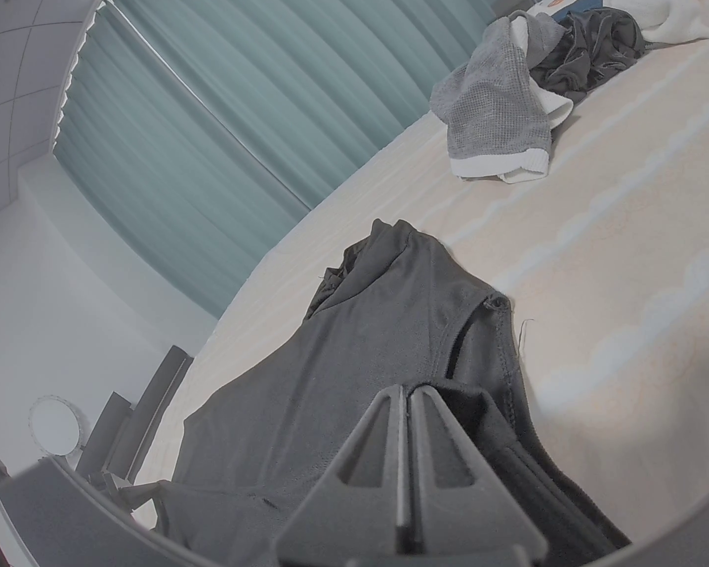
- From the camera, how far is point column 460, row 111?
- Around 221 millimeters.
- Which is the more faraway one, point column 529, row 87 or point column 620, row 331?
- Point column 529, row 87.
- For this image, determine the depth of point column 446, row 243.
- Around 217 millimeters.
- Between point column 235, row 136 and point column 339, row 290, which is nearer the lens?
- Point column 339, row 290.
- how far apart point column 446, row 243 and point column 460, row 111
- Around 151 millimeters.
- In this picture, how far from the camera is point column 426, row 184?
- Around 347 millimeters.
